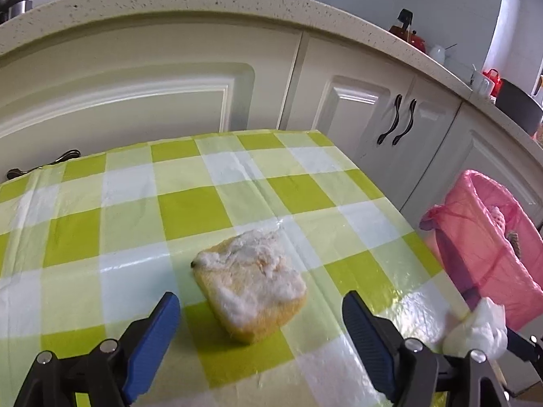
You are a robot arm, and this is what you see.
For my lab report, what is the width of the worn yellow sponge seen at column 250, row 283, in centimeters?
5.6 centimeters

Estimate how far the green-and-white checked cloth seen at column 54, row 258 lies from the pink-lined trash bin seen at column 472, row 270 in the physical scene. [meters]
0.410 meters

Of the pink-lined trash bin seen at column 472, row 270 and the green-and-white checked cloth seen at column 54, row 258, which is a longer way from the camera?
the pink-lined trash bin

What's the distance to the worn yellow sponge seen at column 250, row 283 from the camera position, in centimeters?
14.6 centimeters

